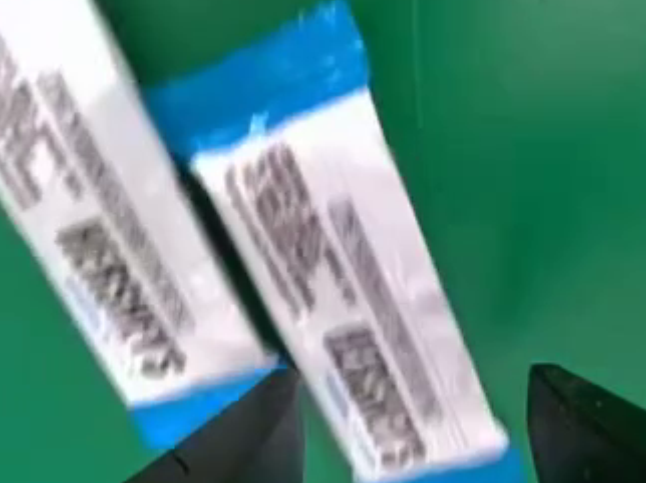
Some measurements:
| the blue-and-white bar near (334, 345) depth from viewpoint (meters) | 0.11 |
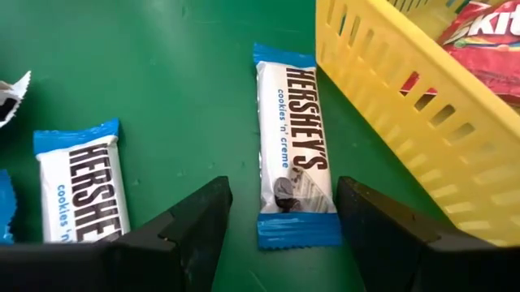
| the yellow bin near (390, 90) depth from viewpoint (meters) | 0.10 |
